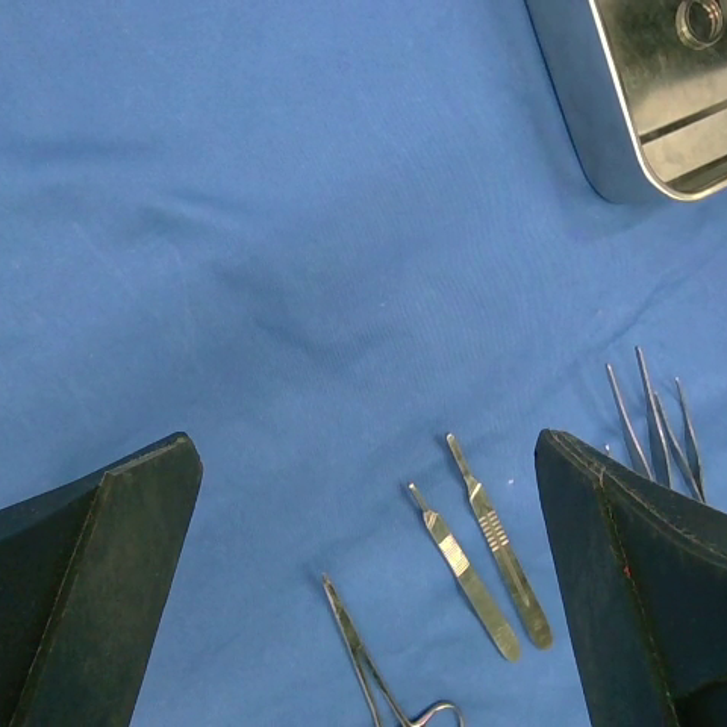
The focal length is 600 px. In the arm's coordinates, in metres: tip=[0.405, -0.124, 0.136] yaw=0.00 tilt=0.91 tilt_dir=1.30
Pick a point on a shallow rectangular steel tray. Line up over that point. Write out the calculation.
Shallow rectangular steel tray: at (686, 94)
Spot straight below the gripper: (291, 412)
Error right in the image ≈ 0.211 m
Error up in the image ≈ 0.164 m
Image right, in the arm's axes = (cos(yaw), sin(yaw)) = (cos(0.00), sin(0.00)) = (1.000, 0.000)
Image up, in the arm's axes = (-sin(yaw), cos(yaw)) = (0.000, 1.000)
Move = error right · image right + error up · image up = 0.211 · (1.000, 0.000) + 0.164 · (0.000, 1.000) = (0.211, 0.164) m
Target = tip + move = (0.405, -0.124) + (0.211, 0.164) = (0.616, 0.040) m
Length of the move = √(0.211² + 0.164²) = 0.267 m
Lined up to begin with (within 0.02 m)? 0.267 ≥ 0.02, so no
